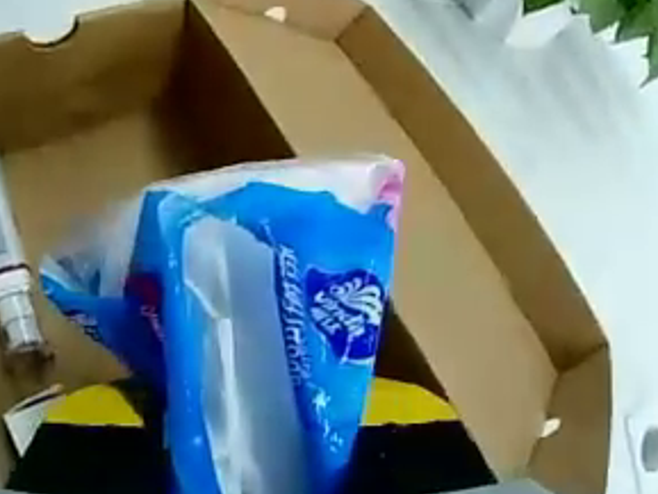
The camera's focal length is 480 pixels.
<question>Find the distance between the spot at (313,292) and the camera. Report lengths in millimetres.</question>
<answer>The camera is 82 millimetres from the spot at (313,292).</answer>
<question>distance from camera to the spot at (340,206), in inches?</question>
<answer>It's roughly 3.6 inches from the lens.</answer>
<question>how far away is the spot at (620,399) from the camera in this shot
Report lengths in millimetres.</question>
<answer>It's 324 millimetres away.</answer>
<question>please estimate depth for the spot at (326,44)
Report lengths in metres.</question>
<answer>Around 0.321 metres.</answer>
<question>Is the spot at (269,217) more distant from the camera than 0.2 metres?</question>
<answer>Nope.</answer>
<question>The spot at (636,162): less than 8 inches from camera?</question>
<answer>Nope.</answer>
